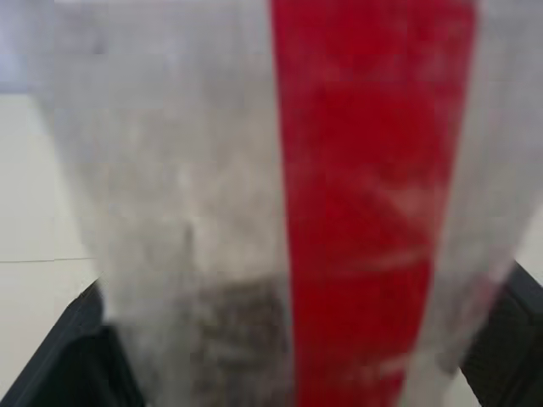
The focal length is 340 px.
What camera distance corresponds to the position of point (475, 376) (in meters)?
0.068

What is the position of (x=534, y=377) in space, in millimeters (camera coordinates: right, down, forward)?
(51, 34, 64)

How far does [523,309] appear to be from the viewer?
6.1cm

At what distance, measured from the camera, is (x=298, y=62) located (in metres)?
0.075

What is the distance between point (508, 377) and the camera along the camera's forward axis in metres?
0.062

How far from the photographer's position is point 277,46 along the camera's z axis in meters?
0.079

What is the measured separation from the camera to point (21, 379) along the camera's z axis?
60mm

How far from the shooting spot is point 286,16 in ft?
0.260

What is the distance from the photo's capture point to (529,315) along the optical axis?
0.060 meters

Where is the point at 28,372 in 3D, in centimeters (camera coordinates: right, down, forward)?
(-4.4, 3.1, 6.0)

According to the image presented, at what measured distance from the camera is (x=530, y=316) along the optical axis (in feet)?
0.196
